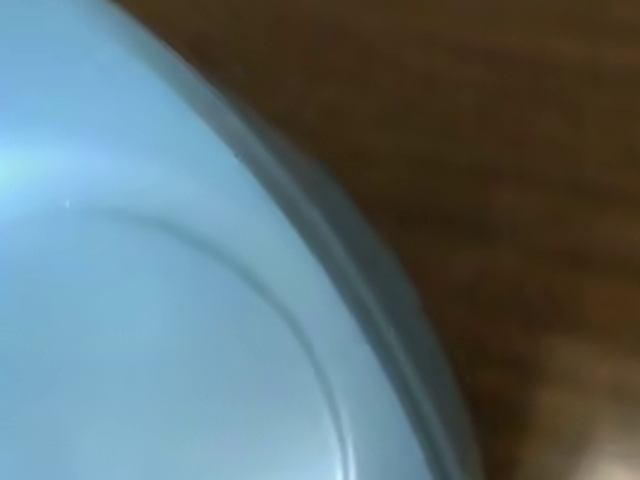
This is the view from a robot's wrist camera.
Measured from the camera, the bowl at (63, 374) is 0.149 m away.
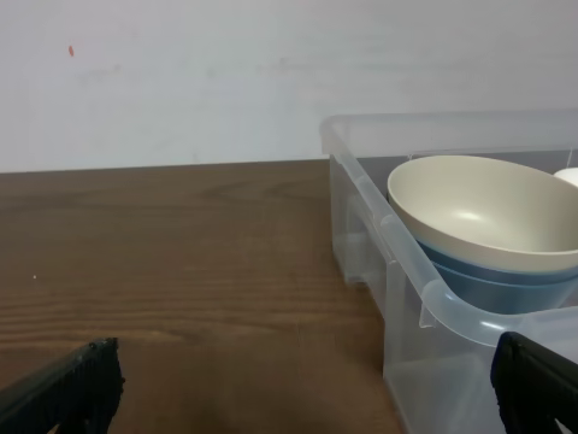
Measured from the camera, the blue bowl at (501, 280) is 0.257 m away.
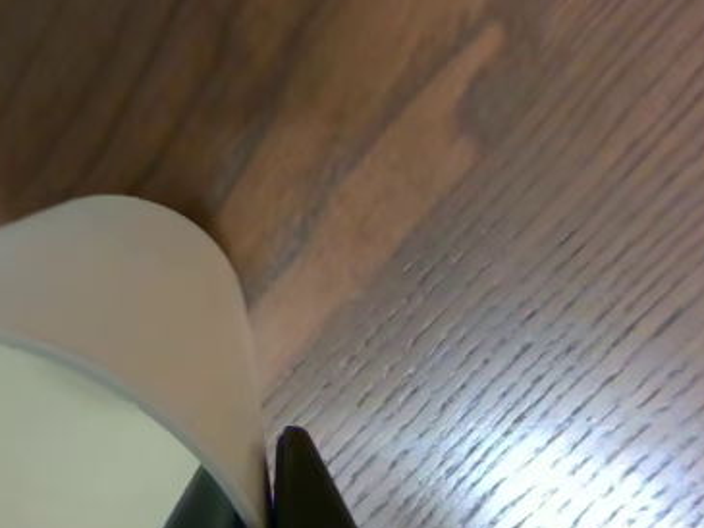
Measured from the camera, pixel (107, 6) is 0.131 m away.
